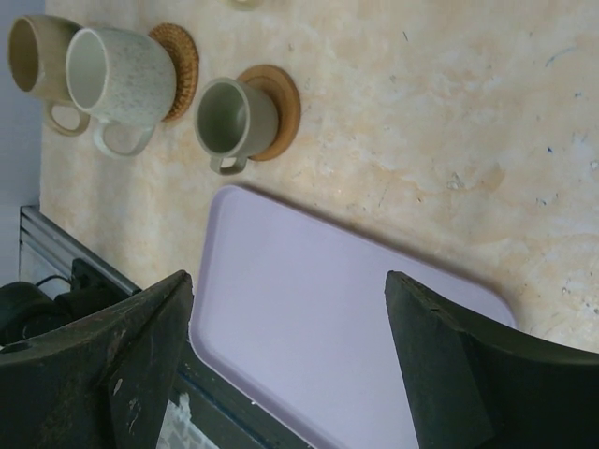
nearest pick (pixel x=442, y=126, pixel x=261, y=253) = Pixel x=442, y=126
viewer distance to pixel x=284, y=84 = 333 millimetres
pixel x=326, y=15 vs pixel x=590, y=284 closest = Pixel x=590, y=284
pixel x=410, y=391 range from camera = 119 millimetres
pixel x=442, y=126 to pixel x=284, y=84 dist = 145 millimetres
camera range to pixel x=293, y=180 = 349 millimetres
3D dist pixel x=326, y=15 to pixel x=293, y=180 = 144 millimetres
